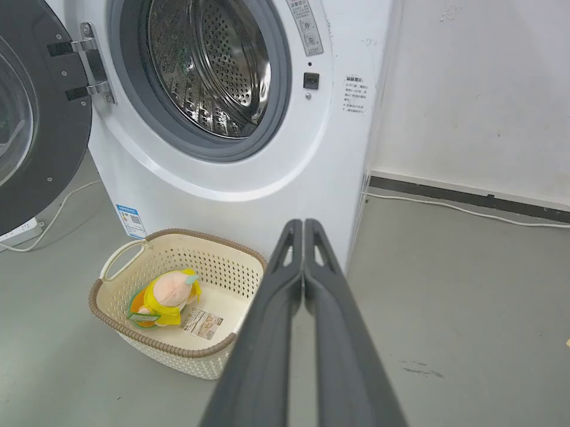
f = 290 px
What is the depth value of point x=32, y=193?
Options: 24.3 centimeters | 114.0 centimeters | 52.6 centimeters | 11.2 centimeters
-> 52.6 centimeters
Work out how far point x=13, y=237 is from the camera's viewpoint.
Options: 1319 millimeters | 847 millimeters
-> 847 millimeters
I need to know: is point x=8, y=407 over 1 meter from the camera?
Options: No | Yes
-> No
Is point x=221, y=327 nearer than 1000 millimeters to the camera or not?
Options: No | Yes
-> Yes
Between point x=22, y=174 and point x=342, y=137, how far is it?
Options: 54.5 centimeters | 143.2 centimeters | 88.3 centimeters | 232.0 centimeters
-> 54.5 centimeters
